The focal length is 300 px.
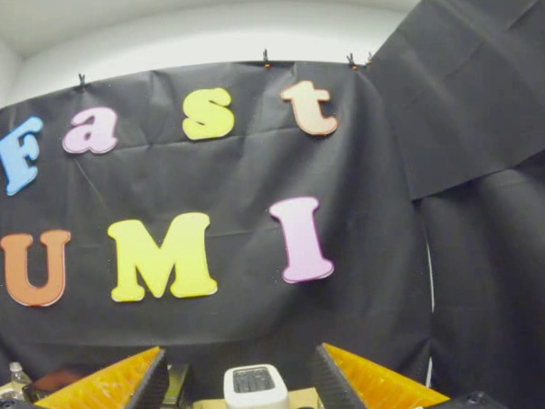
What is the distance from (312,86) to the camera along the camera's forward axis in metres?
1.133

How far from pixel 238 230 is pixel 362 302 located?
50.4 centimetres

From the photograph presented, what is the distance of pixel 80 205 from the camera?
0.858 m

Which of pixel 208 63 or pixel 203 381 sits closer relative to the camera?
pixel 203 381

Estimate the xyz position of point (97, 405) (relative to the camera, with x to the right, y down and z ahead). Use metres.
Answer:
(-0.059, 0.080, 0.067)

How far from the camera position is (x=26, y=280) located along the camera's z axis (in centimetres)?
70.3

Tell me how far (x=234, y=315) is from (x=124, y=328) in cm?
37.1

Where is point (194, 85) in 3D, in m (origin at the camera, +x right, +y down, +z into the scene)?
(-0.296, -0.562, 1.088)

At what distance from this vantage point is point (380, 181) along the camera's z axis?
3.370 feet

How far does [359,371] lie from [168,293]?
0.878 metres

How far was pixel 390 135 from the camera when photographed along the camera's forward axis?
1.074 m

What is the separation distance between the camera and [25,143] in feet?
2.721

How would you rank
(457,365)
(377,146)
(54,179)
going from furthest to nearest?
(377,146) > (54,179) > (457,365)

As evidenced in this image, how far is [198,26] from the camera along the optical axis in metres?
1.338

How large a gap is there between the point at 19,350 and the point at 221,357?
0.727 meters

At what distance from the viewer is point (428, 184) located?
907mm

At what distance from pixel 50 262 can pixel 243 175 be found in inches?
29.67

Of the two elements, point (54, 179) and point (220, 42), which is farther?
point (220, 42)

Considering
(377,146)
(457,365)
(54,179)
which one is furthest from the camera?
(377,146)

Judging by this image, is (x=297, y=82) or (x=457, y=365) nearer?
(x=457, y=365)

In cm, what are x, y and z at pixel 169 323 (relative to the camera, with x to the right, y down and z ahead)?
(-32.1, 43.0, 82.7)

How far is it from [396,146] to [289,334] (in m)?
0.865

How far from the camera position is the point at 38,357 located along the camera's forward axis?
2.043 feet
